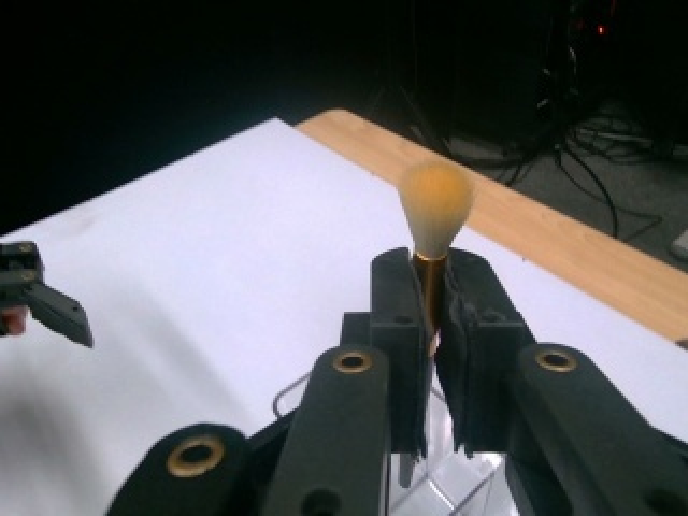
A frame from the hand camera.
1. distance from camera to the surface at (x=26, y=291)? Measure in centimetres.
Approx. 25.9cm.
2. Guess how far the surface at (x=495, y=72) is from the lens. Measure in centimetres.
Approx. 149.6cm.
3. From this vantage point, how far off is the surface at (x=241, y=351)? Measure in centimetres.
Approx. 36.3cm.
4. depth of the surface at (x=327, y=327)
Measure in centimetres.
Approx. 37.0cm.
